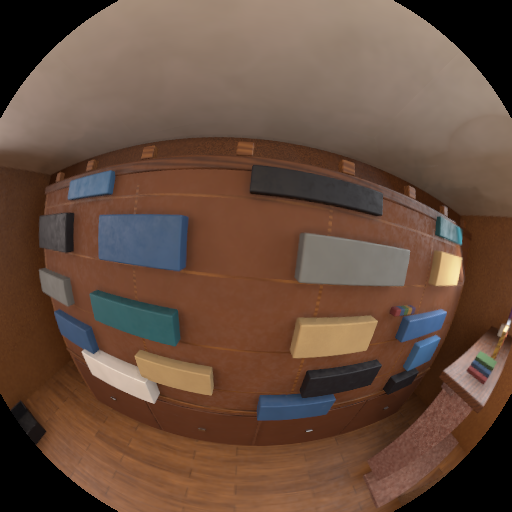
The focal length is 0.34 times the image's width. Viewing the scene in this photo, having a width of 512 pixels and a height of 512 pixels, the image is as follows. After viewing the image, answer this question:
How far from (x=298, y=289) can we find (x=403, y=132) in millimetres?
1133

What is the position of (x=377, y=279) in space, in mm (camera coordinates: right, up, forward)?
(631, -122, 753)

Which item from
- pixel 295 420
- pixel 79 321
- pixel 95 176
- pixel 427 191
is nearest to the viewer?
pixel 95 176

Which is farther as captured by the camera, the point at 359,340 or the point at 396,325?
the point at 396,325

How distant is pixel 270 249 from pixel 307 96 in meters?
0.807

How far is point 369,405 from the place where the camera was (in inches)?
40.97

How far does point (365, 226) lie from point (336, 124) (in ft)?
2.102

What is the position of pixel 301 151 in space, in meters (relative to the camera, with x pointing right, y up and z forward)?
(0.348, 0.800, 1.145)

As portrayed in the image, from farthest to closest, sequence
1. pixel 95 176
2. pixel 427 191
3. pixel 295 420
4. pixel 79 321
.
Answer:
pixel 427 191, pixel 295 420, pixel 79 321, pixel 95 176

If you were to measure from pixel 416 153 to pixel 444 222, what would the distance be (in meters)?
0.555

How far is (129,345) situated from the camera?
0.869 m

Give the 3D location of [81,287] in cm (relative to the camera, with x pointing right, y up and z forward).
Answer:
(-126.5, -22.8, 80.2)

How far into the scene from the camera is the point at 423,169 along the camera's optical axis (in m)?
0.835

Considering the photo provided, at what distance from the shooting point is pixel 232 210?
0.766 metres

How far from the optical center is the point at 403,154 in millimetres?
791

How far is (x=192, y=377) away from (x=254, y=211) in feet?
3.258

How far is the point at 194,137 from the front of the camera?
109.9 cm

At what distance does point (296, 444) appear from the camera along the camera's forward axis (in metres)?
1.141

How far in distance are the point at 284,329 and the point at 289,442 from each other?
1.675 metres

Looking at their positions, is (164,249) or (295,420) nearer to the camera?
(164,249)

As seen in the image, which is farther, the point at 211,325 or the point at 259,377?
the point at 259,377

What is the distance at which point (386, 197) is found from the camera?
759 millimetres

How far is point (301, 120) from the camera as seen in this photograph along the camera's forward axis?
80.8 cm
